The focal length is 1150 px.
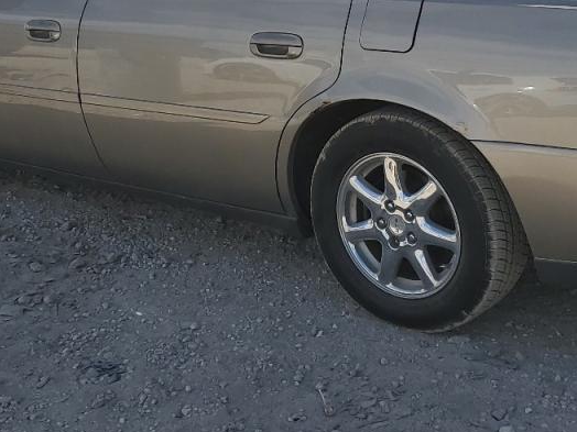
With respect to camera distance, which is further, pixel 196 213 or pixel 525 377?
pixel 196 213

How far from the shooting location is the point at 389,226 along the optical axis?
12.5ft

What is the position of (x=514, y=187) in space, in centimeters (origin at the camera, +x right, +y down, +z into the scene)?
(68, -9, 344)

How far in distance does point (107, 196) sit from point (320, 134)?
1.81 metres

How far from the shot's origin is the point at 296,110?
391 cm

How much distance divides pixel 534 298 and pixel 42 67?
2.22m

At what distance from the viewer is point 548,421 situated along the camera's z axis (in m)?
3.37

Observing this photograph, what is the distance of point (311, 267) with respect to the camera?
4.55 metres

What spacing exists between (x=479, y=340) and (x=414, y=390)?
37 cm

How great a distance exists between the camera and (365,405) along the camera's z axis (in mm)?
3561

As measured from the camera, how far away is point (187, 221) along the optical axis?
5.14 m

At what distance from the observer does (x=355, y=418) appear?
11.5ft

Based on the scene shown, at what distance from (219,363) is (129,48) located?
129 centimetres

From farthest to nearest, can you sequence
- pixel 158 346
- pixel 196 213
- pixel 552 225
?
pixel 196 213 > pixel 158 346 > pixel 552 225

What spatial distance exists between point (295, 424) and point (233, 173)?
1.09m

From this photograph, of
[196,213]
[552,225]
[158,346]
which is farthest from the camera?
[196,213]

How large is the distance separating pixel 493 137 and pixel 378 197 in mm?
522

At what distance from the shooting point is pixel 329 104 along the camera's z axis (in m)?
3.82

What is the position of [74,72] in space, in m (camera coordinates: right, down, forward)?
(-0.86, -0.58, 4.64)

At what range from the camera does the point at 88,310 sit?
14.4ft

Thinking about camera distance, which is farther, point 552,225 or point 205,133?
point 205,133

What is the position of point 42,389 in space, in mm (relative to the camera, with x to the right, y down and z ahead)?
(-810, 569, 3877)

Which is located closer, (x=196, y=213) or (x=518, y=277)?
(x=518, y=277)
